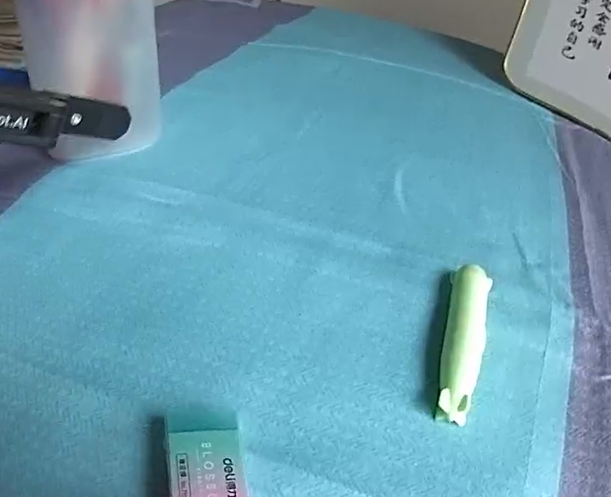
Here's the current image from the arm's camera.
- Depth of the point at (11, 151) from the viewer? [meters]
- 0.267 m
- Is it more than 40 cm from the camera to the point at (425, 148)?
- no
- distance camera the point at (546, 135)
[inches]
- 13.6 in
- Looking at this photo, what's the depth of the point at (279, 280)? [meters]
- 0.193 m
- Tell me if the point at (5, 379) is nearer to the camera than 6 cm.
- no
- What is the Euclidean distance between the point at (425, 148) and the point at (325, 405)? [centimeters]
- 19.0 cm
